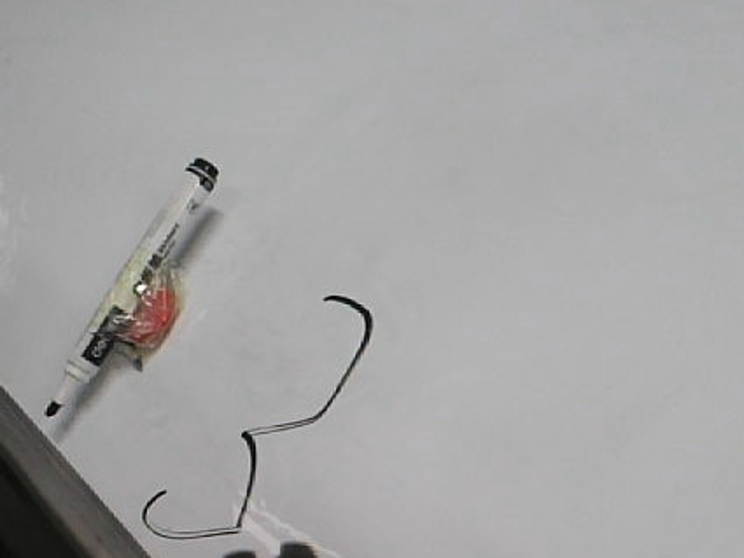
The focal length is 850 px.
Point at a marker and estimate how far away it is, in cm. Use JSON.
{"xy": [97, 343], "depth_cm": 38.8}
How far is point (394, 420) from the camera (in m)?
0.32
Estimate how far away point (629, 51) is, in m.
0.35
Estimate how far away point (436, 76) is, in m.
0.40
